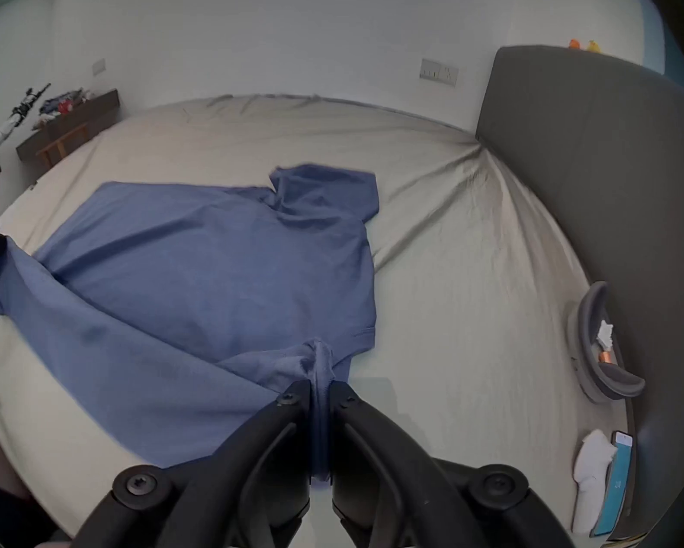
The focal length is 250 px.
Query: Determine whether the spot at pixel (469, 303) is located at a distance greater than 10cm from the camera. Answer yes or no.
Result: yes
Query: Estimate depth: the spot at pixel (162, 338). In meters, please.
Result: 0.187m
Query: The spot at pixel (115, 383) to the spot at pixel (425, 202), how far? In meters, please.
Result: 0.495m
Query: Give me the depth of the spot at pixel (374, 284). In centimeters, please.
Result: 26.9cm
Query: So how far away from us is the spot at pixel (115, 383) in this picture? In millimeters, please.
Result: 140mm
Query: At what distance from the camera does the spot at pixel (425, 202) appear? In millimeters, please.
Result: 411mm
